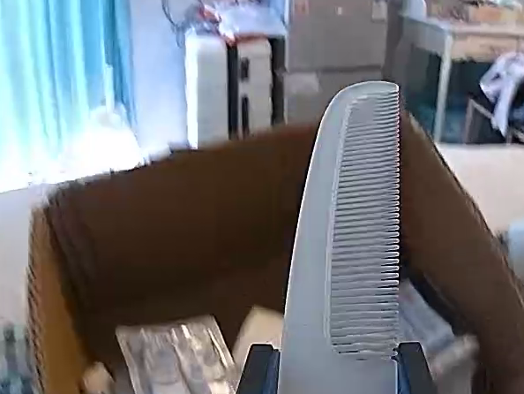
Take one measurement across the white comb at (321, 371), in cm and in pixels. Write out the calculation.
Real size ≈ 2.4 cm
Opposite edges: (278, 370), (397, 373)
Size in pixels = √((397 - 278)² + (373 - 370)²) = 119 px
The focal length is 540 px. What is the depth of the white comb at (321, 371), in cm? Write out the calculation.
Distance from the camera = focal length × real size / size in pixels = 540 × 2.4 / 119 = 10.9 cm
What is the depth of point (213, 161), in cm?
33.8
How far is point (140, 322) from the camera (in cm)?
39.2
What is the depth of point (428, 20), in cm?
203.1
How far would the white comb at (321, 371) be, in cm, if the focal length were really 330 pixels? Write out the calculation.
Distance from the camera = focal length × real size / size in pixels = 330 × 2.4 / 119 = 6.7 cm
